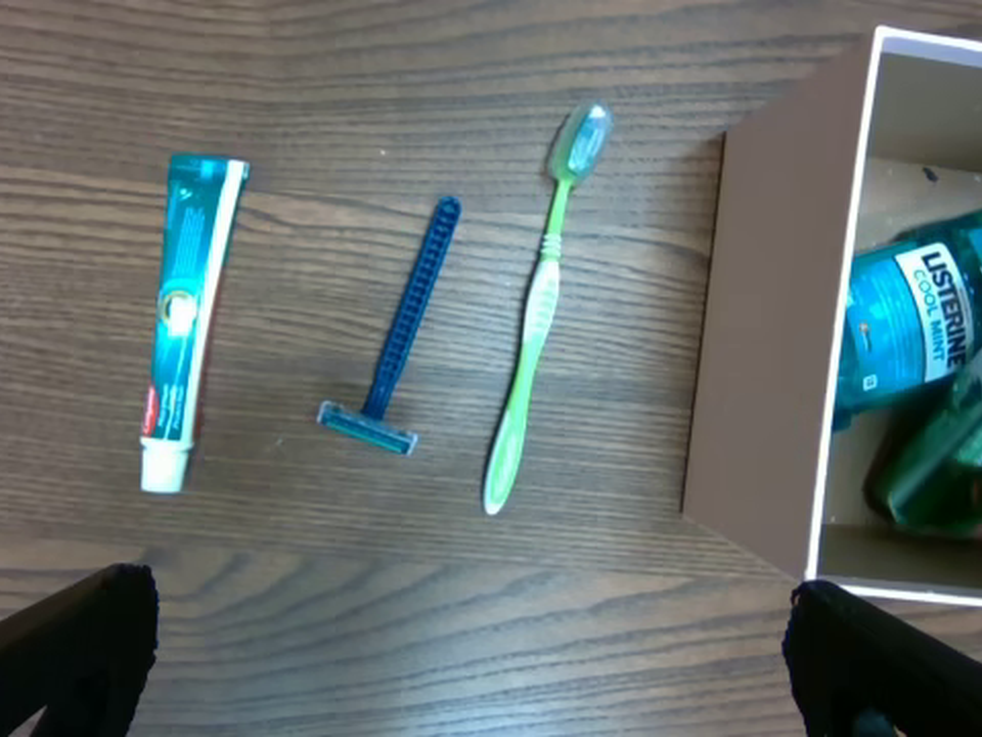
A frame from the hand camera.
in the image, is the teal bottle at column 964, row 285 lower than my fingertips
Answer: Nope.
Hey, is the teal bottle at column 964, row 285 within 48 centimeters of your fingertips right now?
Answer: Yep.
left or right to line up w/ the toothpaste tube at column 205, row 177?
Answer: Left.
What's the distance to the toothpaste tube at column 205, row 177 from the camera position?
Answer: Approximately 28.4 centimeters.
